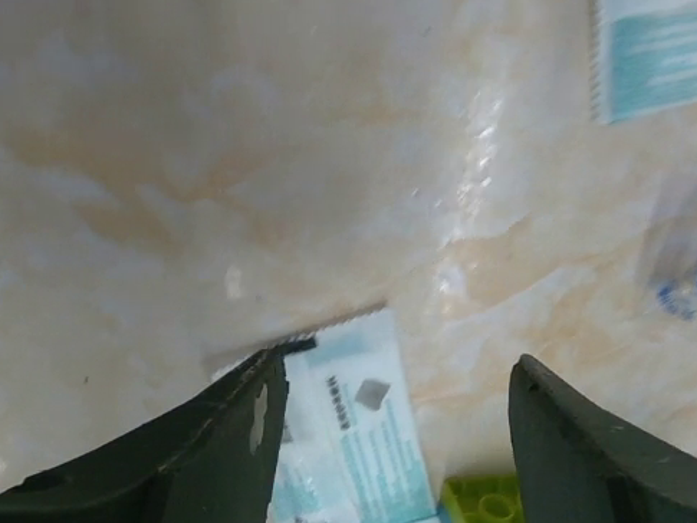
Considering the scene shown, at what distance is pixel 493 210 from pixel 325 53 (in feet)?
0.230

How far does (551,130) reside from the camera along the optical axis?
18.6 cm

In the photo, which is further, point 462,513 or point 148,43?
point 462,513

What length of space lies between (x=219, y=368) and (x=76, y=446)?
0.050 metres

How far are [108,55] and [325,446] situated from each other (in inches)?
5.38

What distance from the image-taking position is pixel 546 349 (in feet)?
0.724

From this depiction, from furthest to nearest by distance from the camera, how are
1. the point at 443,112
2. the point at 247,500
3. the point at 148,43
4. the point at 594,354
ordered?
the point at 594,354, the point at 443,112, the point at 148,43, the point at 247,500

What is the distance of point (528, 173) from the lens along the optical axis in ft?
0.625

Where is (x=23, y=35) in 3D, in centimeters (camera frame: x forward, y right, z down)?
(15.0, -7.4, -5.2)

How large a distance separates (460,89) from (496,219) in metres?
0.043

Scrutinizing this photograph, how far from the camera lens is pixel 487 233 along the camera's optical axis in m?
0.196

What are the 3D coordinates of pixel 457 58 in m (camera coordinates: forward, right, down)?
(0.172, 0.030, -0.056)

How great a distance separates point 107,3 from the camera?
151 millimetres

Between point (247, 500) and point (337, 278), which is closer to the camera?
point (247, 500)

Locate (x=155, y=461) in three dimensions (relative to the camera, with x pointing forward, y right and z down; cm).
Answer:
(8.3, -2.5, 2.7)

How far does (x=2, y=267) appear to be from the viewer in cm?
17.0

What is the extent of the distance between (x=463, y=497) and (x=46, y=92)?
0.193 m

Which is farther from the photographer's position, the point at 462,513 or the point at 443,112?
the point at 462,513

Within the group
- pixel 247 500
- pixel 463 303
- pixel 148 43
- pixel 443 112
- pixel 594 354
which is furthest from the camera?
pixel 594 354

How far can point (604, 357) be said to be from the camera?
228 millimetres

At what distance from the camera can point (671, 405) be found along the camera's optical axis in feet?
0.811

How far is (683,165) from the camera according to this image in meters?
0.201

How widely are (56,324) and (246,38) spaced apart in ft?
0.310
